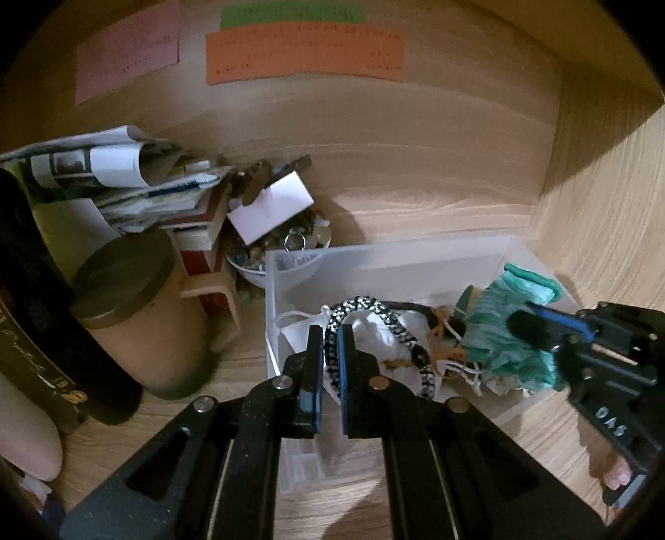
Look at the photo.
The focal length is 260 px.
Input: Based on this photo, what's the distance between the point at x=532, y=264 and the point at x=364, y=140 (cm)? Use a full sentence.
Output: The distance of the point at x=532, y=264 from the point at x=364, y=140 is about 22.7 centimetres.
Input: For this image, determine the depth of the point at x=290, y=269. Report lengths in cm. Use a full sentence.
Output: The z-distance from the camera to the point at x=290, y=269 is 20.2 centimetres.
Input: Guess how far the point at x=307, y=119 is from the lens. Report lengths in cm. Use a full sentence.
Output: The scene depth at the point at x=307, y=119 is 23.4 centimetres.
